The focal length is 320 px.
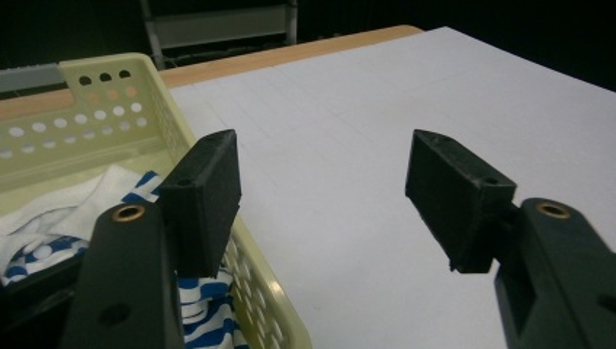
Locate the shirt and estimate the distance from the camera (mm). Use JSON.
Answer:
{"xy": [44, 218], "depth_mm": 220}

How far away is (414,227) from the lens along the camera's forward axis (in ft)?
0.84

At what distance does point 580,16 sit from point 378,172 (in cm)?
69.4

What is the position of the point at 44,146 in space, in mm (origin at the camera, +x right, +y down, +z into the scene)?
(-228, -25, 270)

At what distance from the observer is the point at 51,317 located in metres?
0.06

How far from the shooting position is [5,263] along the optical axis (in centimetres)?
18.4

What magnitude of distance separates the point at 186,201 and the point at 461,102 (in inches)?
16.78

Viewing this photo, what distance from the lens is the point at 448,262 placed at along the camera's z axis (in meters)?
0.23

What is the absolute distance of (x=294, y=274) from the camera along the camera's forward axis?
22.0 centimetres

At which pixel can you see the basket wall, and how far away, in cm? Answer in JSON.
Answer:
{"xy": [109, 71], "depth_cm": 26.9}

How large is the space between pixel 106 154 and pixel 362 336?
0.27 meters

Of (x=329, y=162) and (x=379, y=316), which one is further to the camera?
(x=329, y=162)

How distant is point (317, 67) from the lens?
471 millimetres

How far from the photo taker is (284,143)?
1.082 feet

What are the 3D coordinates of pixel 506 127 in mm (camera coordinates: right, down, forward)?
(239, -58, 379)

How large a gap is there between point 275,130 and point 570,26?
731 millimetres

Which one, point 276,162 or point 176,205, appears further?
point 276,162

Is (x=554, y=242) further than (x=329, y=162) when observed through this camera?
No

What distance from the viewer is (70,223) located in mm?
205
